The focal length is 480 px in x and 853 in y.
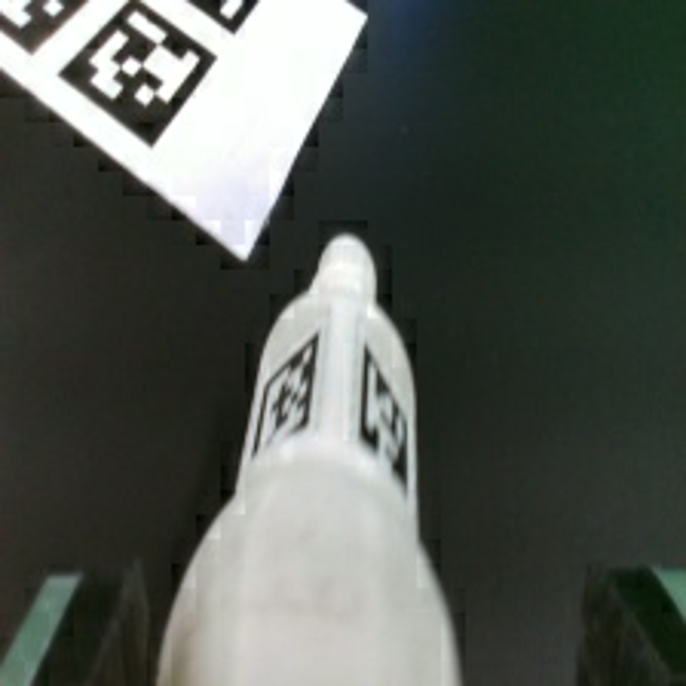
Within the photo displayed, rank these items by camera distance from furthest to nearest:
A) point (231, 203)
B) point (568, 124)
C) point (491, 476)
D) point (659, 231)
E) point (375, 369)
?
1. point (568, 124)
2. point (659, 231)
3. point (231, 203)
4. point (491, 476)
5. point (375, 369)

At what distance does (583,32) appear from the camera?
30.4 centimetres

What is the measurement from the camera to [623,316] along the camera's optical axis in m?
0.208

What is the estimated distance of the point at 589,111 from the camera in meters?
0.269

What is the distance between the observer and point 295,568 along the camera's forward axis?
0.261ft

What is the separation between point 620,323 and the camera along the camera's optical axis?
0.677 feet

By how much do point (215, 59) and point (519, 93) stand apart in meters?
0.159

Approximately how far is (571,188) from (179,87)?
0.614 ft

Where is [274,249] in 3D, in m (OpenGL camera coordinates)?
(-0.029, 0.019, -0.190)

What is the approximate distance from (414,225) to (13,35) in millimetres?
182

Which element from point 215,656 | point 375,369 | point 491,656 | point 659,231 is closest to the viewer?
point 215,656

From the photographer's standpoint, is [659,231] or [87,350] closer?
[87,350]

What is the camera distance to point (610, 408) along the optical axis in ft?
0.613

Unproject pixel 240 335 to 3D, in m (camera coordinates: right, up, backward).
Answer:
(-0.038, 0.000, -0.171)

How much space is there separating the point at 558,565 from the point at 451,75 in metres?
0.158

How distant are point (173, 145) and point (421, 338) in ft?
0.367

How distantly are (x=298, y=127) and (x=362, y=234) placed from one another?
0.046m

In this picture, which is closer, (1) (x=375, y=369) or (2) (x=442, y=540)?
(1) (x=375, y=369)

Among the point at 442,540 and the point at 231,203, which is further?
the point at 231,203

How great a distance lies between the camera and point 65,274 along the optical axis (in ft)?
0.553

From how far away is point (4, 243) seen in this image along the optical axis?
6.65 inches

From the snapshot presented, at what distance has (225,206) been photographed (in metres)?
0.194

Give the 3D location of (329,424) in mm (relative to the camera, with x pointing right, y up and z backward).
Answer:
(-4, -11, -107)
